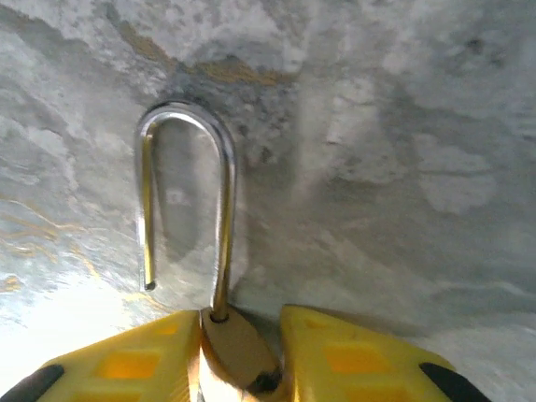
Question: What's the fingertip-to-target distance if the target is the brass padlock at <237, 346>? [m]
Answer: 0.007 metres

